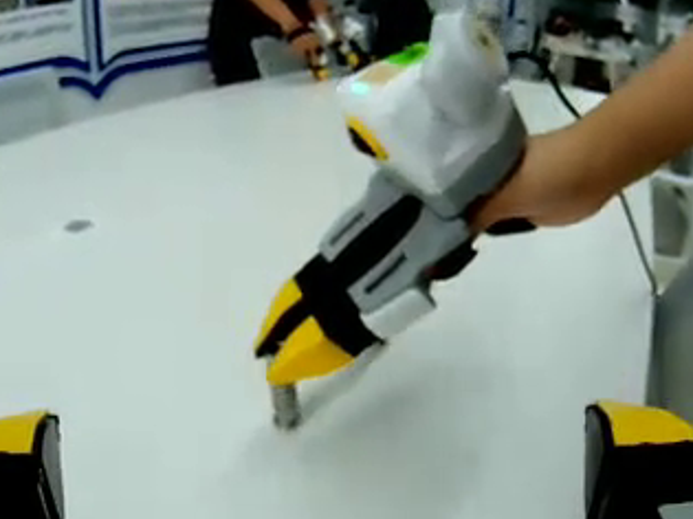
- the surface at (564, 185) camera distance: 20.9 centimetres.
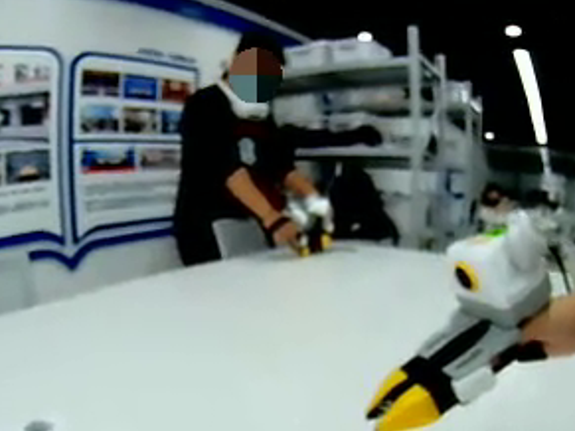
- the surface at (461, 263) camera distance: 30.6 centimetres.
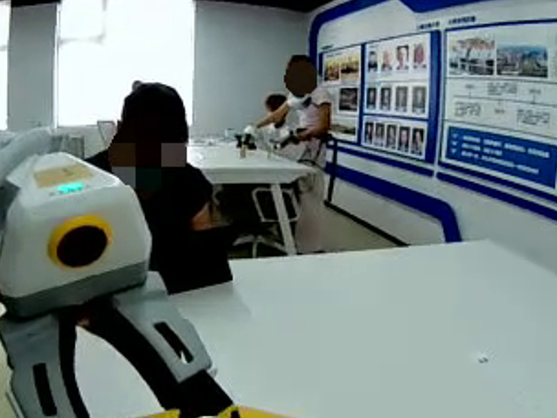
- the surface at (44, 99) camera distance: 386.3 centimetres.
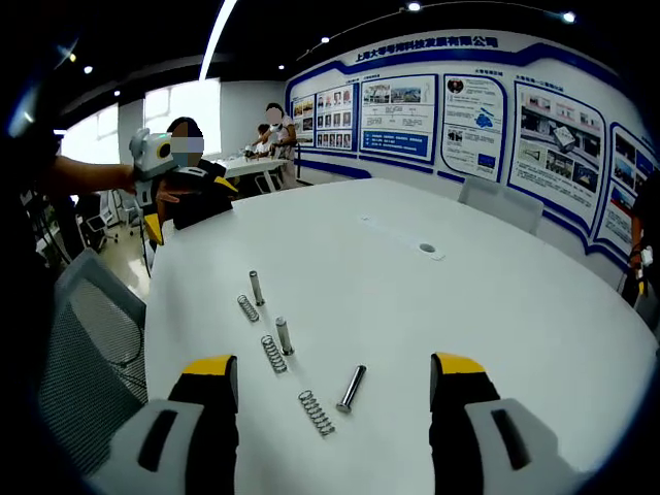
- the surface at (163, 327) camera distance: 25.0 centimetres.
